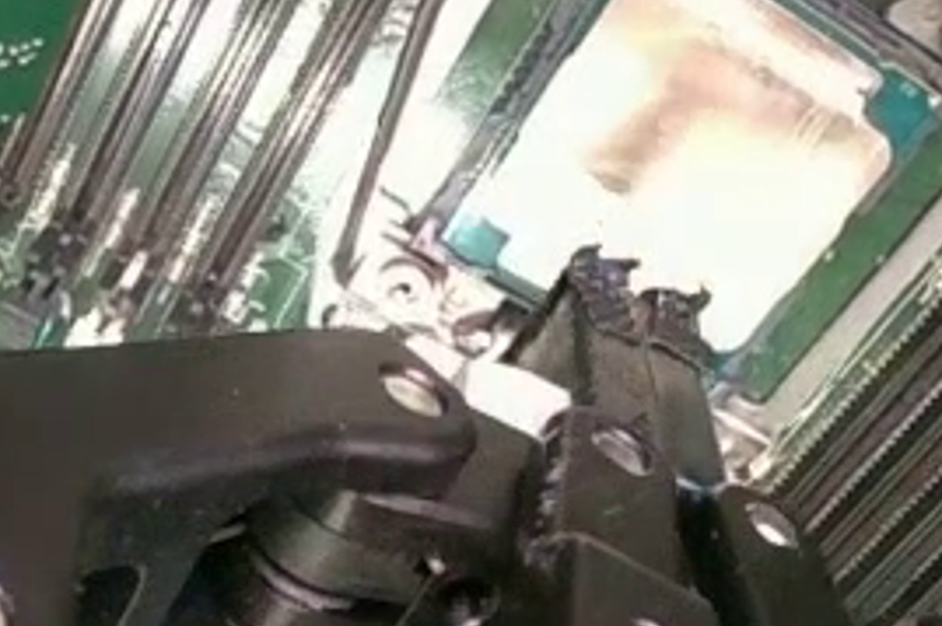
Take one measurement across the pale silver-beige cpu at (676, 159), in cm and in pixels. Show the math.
Physical size: about 4.3 cm
Endpoints: (552, 77), (821, 255)
Apparent size = sqrt((821 - 552)^2 + (255 - 77)^2) = 323 px
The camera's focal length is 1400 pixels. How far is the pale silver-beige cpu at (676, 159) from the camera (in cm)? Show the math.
Distance from the camera = focal length * physical size / apparent size = 1400 * 4.3 / 323 = 18.6 cm
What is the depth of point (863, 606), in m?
0.23
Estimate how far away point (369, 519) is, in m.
0.11
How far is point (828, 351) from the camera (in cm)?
20.3
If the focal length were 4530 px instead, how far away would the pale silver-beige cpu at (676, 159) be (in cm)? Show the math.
Distance from the camera = focal length * physical size / apparent size = 4530 * 4.3 / 323 = 60.3 cm
